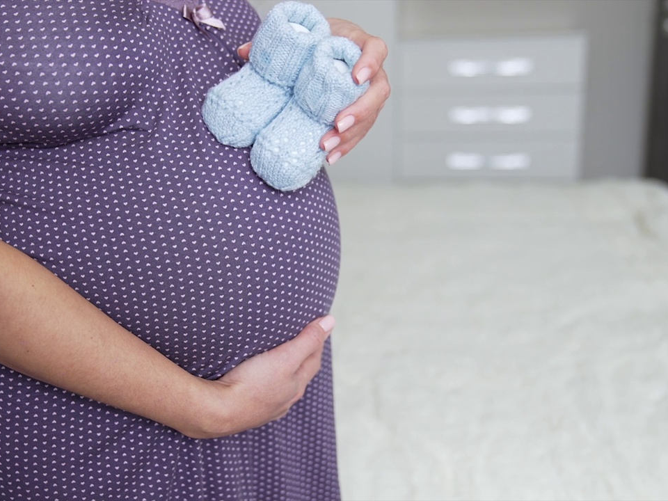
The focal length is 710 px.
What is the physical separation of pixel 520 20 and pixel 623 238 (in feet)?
6.73

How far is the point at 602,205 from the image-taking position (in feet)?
5.96

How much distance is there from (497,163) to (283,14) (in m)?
2.72

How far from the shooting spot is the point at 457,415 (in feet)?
3.27

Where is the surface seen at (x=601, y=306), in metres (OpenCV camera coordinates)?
(0.47, 0.10, 1.28)

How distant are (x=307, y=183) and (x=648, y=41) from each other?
3.20 m

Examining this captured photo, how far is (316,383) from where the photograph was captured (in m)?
0.80

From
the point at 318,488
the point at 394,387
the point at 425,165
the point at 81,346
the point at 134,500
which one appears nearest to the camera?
the point at 81,346

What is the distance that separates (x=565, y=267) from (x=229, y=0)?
37.8 inches

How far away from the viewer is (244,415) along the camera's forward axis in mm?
634

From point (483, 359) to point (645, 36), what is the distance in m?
2.77

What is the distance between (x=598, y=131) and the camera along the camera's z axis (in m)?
3.50

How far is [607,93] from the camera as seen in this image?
3452 mm

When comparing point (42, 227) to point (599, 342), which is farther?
point (599, 342)

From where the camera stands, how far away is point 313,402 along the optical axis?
0.80 metres

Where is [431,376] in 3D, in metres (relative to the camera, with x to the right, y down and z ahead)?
(0.15, 0.19, 1.09)

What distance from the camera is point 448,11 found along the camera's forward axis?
3.37m

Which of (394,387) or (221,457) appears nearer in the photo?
(221,457)

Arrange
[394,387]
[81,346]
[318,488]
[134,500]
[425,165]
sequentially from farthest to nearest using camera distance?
[425,165], [394,387], [318,488], [134,500], [81,346]

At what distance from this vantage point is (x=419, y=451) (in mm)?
929

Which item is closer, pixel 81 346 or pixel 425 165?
pixel 81 346

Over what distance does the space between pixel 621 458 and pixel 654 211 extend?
3.28 feet

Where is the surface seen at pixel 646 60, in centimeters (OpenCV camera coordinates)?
(144, -88, 338)
